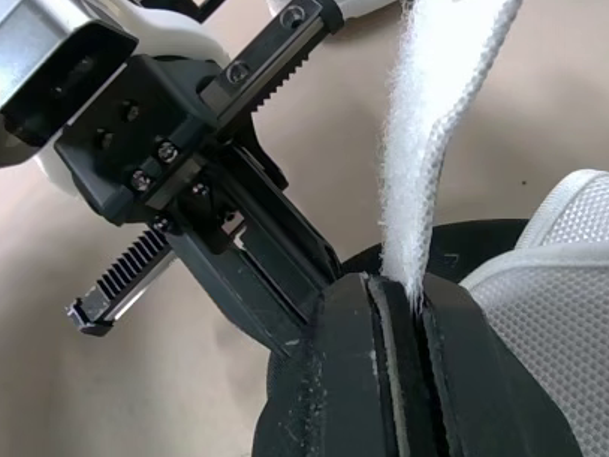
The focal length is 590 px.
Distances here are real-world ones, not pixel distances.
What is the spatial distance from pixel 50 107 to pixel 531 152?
13.9 centimetres

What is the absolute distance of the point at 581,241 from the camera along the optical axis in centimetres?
12.1

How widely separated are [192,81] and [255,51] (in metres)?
0.018

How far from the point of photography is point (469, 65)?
7.0 centimetres

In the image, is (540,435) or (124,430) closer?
(540,435)

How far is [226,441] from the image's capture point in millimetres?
196

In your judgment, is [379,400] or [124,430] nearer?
[379,400]

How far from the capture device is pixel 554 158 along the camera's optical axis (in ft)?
0.578

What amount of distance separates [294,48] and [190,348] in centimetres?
12.5

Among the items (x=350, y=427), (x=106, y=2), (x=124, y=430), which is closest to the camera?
(x=350, y=427)

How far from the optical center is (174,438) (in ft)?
0.682

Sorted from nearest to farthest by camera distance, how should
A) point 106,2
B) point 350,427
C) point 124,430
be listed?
point 350,427, point 106,2, point 124,430

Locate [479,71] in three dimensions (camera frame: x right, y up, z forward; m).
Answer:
(0.021, 0.019, 0.069)

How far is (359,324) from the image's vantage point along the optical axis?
0.070 meters

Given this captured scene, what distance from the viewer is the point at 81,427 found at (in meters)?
0.235

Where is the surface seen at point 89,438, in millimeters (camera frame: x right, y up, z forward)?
(-85, -82, 230)

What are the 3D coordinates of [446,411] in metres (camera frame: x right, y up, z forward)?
(0.015, -0.019, 0.060)

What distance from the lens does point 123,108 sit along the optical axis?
0.473ft

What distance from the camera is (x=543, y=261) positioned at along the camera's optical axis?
0.121m

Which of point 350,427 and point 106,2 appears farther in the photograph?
point 106,2

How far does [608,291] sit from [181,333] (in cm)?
16.3

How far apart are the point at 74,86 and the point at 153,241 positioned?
0.063 m

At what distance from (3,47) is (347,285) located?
0.233 feet
